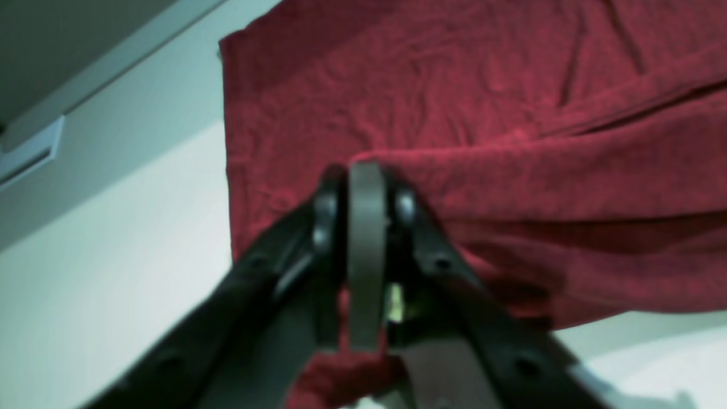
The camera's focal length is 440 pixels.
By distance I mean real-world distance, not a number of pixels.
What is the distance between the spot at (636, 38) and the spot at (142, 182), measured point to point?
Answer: 0.400 metres
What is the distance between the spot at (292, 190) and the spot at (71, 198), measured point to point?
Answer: 0.303 metres
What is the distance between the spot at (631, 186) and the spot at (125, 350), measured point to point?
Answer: 0.349 metres
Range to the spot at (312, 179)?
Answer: 0.311 metres
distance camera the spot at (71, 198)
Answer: 0.466 metres
